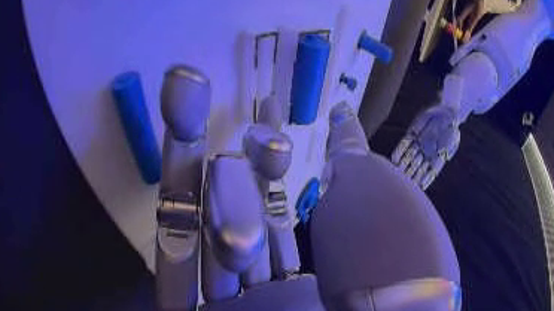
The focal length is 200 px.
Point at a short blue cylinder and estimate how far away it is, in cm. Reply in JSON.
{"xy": [311, 58], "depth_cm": 14.4}
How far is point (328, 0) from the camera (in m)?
0.16
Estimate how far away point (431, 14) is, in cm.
116.5
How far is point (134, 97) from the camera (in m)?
0.07
